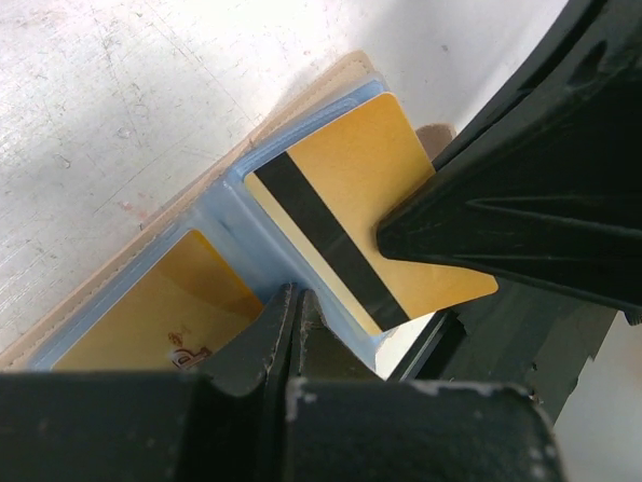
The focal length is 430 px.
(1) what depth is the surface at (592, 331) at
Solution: Looks like 30.5 cm.
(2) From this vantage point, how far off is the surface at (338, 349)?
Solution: Roughly 9.0 cm from the viewpoint.
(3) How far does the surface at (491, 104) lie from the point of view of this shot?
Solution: Its depth is about 11.7 cm.
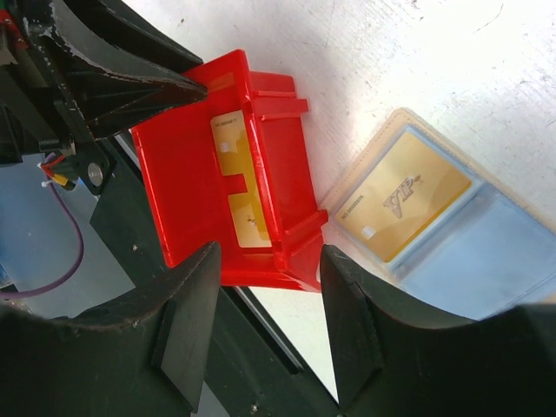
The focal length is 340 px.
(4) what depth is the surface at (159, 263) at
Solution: Looks like 41.7 cm.
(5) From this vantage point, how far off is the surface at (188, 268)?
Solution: Roughly 10.9 cm from the viewpoint.
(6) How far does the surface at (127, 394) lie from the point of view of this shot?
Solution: Its depth is about 6.0 cm.
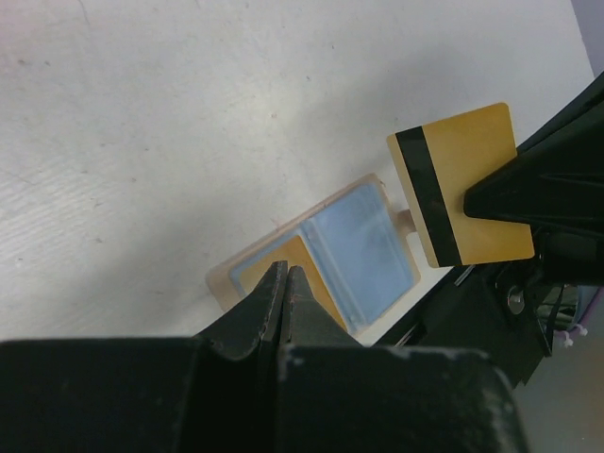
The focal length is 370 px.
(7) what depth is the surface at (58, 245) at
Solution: Looks like 19.7 cm.
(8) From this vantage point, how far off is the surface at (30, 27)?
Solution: Roughly 19.5 cm from the viewpoint.
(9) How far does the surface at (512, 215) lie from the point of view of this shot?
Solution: Its depth is about 17.1 cm.
